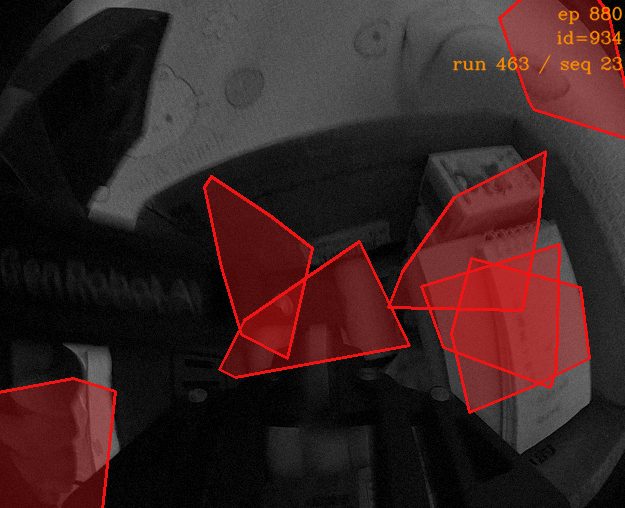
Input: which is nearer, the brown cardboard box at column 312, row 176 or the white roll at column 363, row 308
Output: brown cardboard box
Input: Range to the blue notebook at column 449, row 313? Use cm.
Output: 10.5
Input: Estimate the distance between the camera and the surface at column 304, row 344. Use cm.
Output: 10.5
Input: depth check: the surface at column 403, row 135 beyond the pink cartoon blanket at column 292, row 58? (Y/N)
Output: N.
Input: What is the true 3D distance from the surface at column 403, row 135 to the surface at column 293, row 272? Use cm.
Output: 15.5
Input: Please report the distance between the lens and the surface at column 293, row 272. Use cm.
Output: 23.0
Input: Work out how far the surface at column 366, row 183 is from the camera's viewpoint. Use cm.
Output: 15.2
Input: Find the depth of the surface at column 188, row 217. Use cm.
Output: 15.1
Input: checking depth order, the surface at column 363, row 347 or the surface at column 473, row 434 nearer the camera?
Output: surface at column 473, row 434
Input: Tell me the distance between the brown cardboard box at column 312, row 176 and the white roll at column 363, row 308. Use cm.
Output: 11.8
